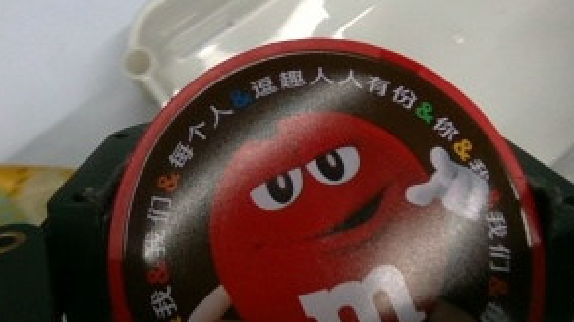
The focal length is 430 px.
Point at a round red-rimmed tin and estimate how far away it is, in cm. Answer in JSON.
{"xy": [343, 81], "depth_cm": 7.2}
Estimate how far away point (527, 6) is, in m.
0.255
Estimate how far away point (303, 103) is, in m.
0.071
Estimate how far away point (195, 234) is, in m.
0.067
